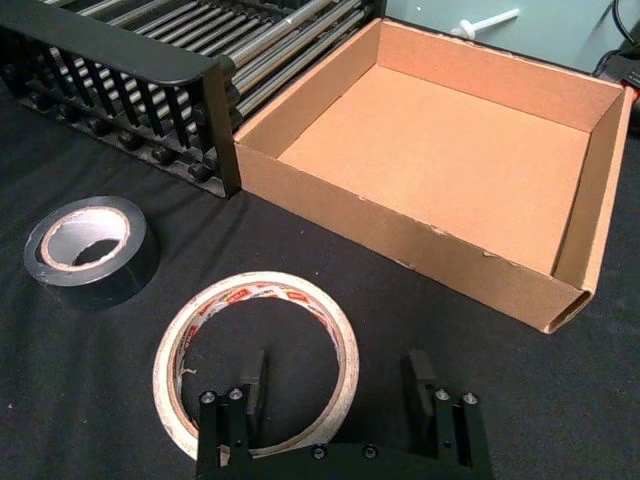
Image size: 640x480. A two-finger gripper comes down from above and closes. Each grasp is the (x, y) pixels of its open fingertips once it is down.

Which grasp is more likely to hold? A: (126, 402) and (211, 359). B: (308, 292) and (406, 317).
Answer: A

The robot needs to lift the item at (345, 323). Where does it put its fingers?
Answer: [[303, 339], [367, 318]]

